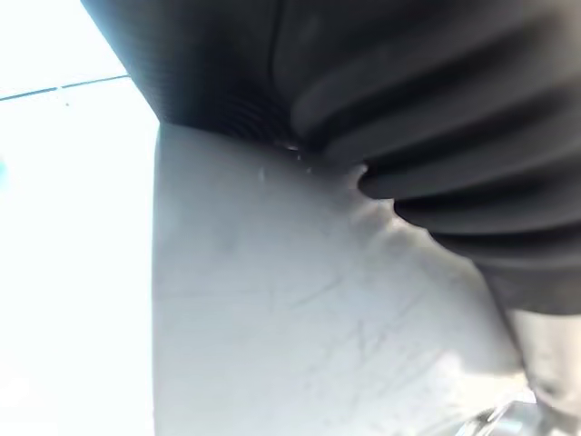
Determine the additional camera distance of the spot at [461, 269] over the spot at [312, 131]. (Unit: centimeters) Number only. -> 2.2
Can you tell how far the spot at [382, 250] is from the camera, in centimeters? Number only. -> 7.3
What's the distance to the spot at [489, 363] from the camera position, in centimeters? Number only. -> 7.6
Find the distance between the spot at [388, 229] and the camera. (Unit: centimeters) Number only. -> 7.5
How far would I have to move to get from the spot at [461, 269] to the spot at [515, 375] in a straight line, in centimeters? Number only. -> 3.3
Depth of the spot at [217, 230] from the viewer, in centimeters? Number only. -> 6.0
